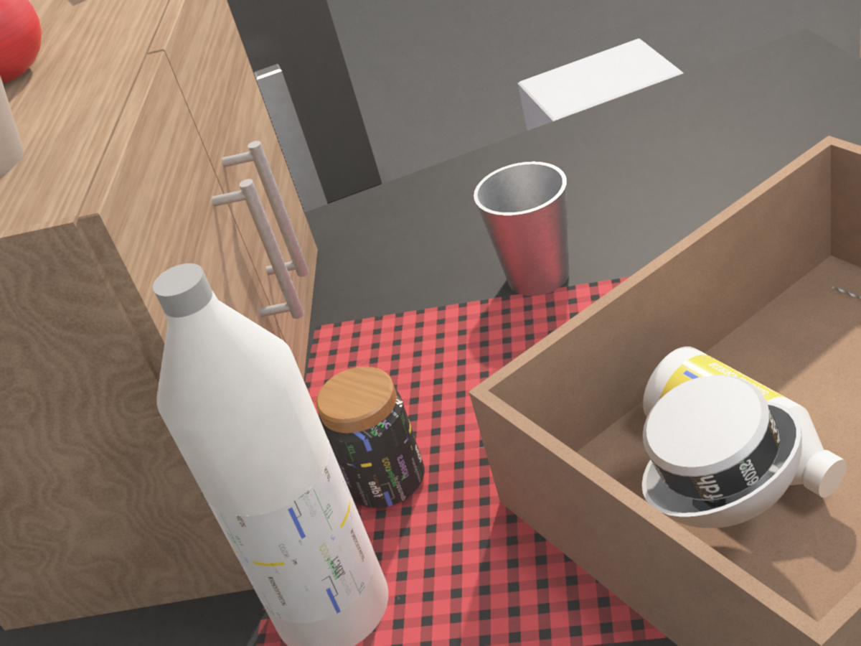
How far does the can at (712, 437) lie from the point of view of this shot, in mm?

Approximately 702 millimetres.

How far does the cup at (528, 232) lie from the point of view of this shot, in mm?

Approximately 978 millimetres.

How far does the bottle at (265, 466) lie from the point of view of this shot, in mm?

Approximately 658 millimetres.

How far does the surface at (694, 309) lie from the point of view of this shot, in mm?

Approximately 884 millimetres.

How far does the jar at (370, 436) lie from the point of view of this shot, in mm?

Approximately 816 millimetres.

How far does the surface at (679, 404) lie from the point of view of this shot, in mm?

Approximately 735 millimetres.

